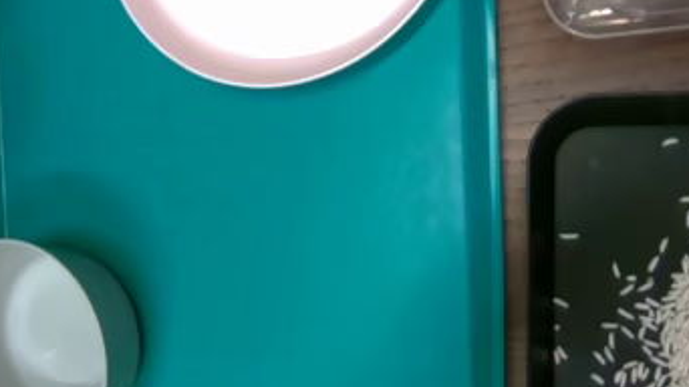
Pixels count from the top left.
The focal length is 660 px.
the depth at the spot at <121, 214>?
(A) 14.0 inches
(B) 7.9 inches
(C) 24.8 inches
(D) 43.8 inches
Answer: A
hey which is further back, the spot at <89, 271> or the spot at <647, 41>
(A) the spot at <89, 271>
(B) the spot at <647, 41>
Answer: A
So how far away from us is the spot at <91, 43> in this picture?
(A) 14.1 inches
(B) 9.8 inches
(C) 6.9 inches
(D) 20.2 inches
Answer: A
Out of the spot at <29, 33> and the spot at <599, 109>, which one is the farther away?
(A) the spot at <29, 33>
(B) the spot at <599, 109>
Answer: A
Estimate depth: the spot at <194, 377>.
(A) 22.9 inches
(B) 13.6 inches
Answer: B
